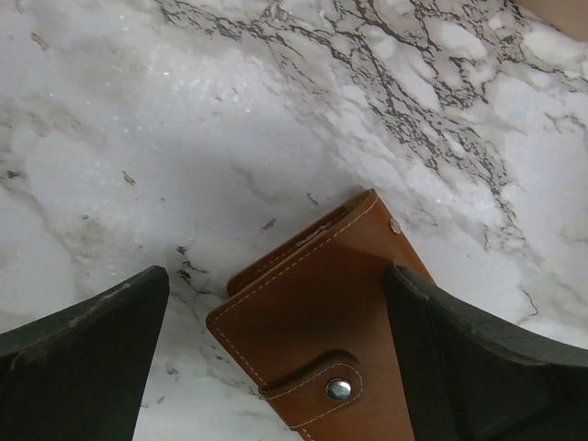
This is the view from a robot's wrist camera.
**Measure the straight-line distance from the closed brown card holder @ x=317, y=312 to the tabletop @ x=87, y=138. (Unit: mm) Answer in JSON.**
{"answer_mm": 105}

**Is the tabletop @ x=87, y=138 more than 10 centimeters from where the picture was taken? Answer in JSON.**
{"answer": true}

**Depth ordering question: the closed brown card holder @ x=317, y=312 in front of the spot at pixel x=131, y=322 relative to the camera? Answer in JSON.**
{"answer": false}

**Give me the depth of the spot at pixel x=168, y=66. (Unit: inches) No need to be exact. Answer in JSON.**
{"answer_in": 6}

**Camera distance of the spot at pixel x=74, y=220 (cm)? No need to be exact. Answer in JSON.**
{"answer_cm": 15}

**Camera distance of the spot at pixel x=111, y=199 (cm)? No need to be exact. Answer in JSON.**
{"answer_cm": 15}

